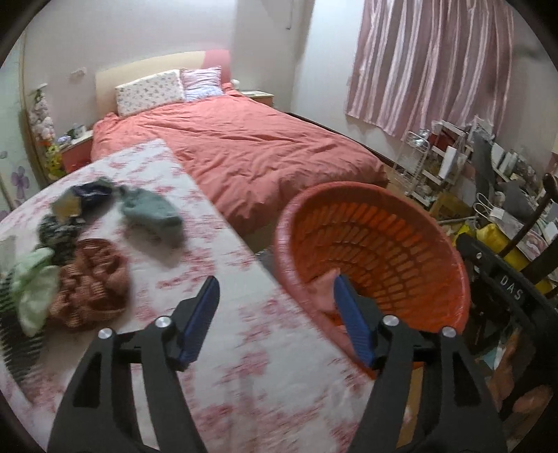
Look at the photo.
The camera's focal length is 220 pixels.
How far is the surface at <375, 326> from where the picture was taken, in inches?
2.9 in

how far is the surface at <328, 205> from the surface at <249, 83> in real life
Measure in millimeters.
2648 mm

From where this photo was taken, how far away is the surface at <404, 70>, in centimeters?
145.0 cm

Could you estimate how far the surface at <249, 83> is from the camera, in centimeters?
223.7 cm

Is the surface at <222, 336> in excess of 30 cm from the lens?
no

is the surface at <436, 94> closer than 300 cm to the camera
yes

